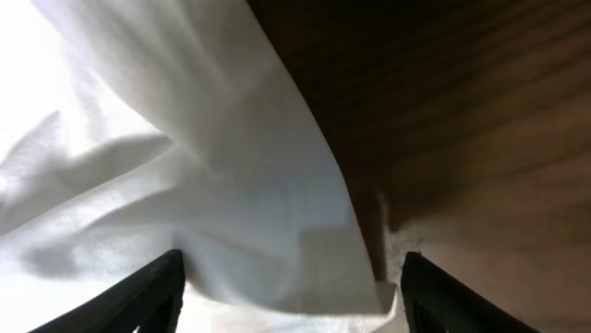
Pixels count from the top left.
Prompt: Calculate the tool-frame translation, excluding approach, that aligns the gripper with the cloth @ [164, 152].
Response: 0.043 meters left, 0.033 meters up.

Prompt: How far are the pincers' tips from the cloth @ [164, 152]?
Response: Approx. 0.058 meters.

